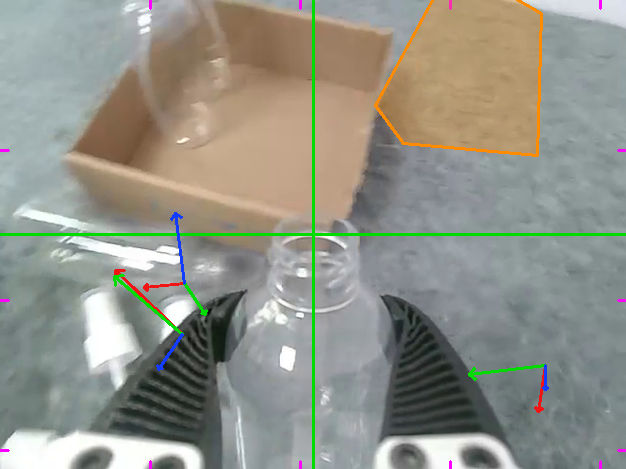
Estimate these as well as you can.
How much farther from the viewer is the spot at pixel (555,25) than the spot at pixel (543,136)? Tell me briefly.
75 mm farther.
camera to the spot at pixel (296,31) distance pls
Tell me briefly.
Somewhere near 338 mm.
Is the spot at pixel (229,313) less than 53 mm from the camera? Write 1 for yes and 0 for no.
0
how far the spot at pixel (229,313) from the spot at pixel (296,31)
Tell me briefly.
Around 282 mm, point to point.
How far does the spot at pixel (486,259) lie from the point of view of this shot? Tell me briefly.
Close to 294 mm.
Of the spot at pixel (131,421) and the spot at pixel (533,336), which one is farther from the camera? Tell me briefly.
The spot at pixel (533,336), by depth.
